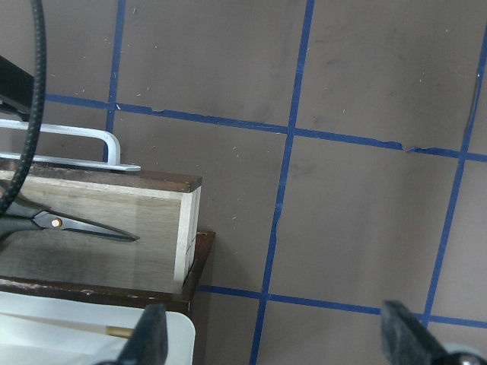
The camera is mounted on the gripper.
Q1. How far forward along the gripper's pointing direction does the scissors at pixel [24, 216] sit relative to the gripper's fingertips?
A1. 0.189 meters

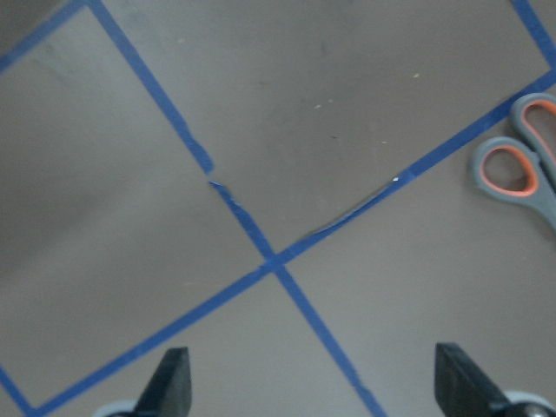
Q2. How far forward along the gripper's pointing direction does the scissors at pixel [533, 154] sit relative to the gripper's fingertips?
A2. 0.125 meters

